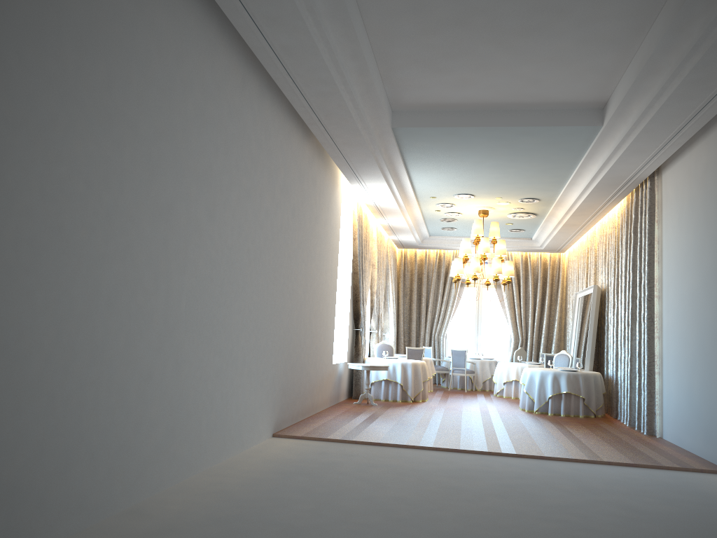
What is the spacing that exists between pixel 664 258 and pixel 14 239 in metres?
9.09

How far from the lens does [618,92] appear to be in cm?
762

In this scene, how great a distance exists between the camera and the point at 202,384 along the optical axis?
5783 millimetres

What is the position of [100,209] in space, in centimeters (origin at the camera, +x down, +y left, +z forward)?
(-39, 170, 410)

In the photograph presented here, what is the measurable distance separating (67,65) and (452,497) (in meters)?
4.40

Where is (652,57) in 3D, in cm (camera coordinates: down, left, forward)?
(-215, -299, 631)

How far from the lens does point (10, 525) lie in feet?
11.1

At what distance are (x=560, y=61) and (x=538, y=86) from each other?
735 mm

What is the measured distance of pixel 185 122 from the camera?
17.3 ft

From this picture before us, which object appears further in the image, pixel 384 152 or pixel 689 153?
pixel 384 152

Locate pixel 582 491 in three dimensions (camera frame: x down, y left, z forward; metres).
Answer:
(2.09, -2.10, 5.83)

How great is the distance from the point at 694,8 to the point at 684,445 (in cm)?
582

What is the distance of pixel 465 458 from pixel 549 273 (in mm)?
12252

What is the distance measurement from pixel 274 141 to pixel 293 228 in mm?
1392

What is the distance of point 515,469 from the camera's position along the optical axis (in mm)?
6682

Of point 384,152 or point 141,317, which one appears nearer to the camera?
point 141,317

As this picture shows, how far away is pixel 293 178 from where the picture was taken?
27.9ft

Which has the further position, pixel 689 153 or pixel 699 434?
pixel 689 153

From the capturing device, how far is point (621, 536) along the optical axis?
4.48 metres

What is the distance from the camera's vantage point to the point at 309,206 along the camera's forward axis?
937 centimetres

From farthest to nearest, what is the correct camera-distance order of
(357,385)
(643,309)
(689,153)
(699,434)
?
1. (357,385)
2. (643,309)
3. (689,153)
4. (699,434)

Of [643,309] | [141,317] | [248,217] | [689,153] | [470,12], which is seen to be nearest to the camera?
[141,317]

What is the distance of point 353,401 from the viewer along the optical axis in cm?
1249
